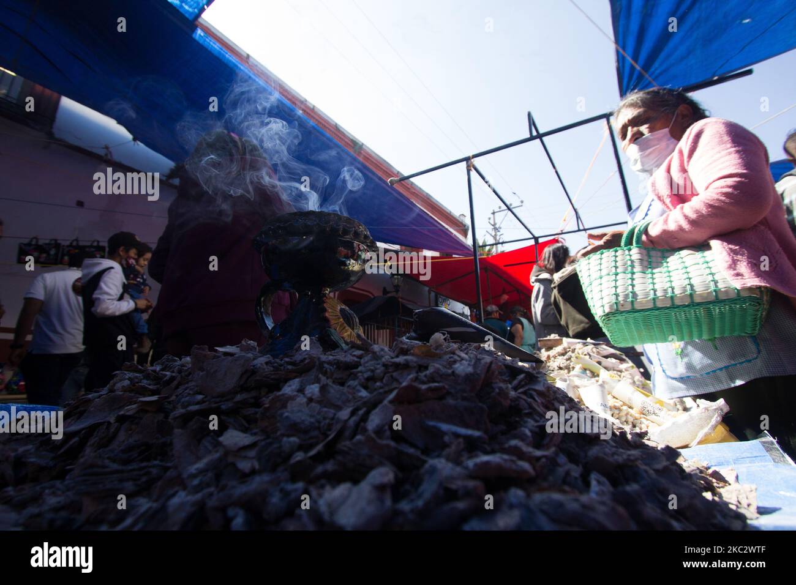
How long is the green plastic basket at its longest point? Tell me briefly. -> About 38.5 cm.
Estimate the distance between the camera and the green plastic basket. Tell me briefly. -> 87.7 cm, roughly.
